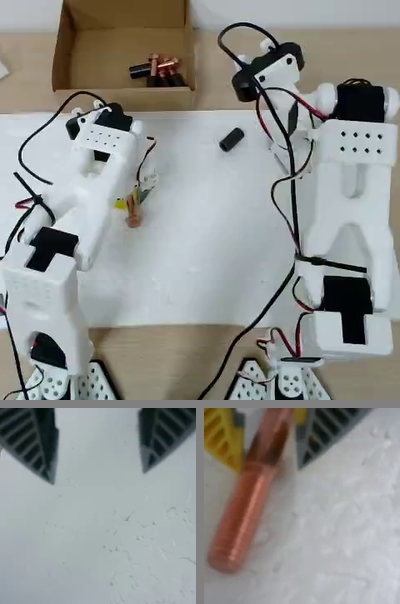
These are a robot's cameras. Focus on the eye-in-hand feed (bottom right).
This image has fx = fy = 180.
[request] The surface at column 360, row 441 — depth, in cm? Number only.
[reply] 11.6
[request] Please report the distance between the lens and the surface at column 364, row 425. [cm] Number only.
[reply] 11.6
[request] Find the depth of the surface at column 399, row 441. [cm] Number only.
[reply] 11.8
